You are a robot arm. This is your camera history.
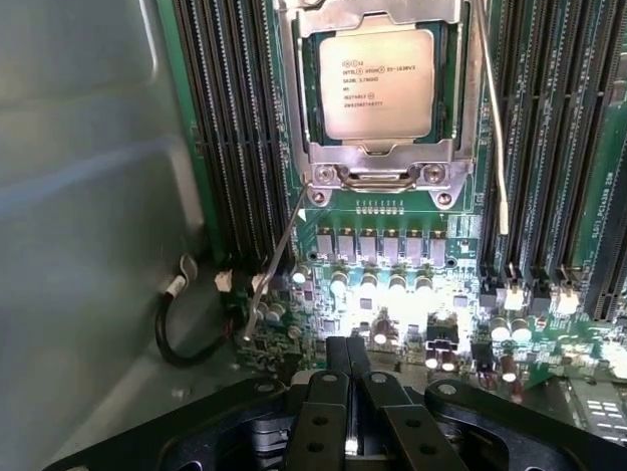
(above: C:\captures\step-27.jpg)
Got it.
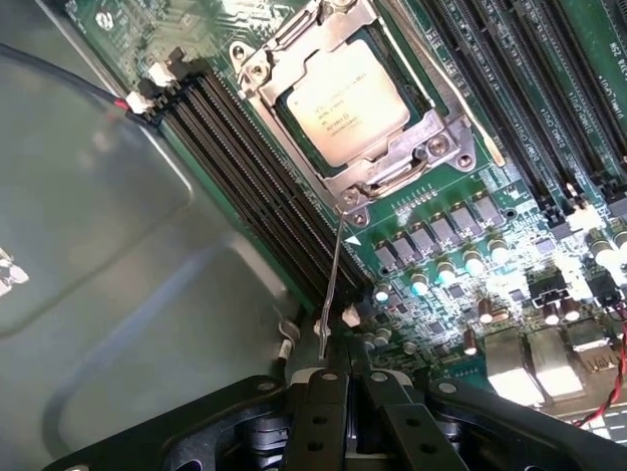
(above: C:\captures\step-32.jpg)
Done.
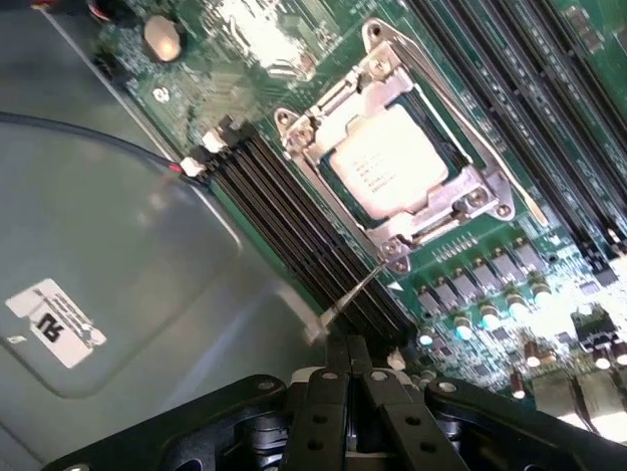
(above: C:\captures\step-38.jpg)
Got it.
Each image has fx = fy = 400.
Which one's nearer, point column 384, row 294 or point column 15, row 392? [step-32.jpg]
It looks like point column 15, row 392 is nearer.
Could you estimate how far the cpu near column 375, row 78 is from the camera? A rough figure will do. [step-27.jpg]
Estimated at 6 inches.
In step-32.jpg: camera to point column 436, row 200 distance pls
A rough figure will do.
It's 7 inches away.
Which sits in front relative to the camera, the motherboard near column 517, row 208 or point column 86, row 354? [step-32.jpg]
Point column 86, row 354 is nearer the lens.
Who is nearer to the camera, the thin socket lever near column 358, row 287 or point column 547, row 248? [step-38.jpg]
Should be point column 547, row 248.
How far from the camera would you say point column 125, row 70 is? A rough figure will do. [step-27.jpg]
6 inches, roughly.
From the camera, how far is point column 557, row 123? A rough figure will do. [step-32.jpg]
About 6 inches from the camera.
